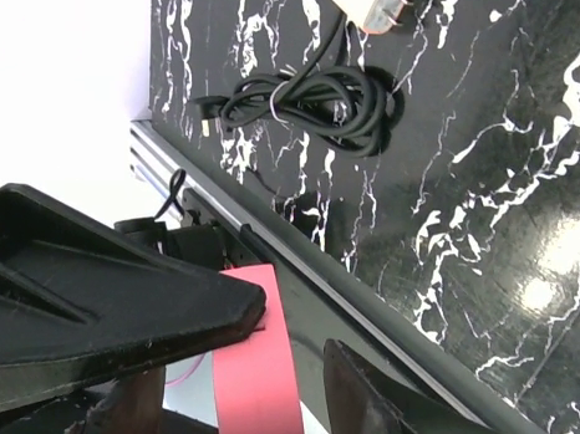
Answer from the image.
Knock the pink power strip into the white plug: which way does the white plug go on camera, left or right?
right
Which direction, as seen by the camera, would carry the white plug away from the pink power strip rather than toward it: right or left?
right
